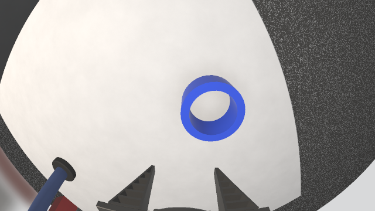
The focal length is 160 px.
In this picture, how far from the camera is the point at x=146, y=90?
27.3cm

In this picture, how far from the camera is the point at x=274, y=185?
38.7cm

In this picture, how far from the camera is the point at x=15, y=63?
23.4cm

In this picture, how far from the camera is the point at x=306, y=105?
123.7cm

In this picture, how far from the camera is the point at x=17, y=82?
25.4cm

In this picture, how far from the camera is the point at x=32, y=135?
32.2cm

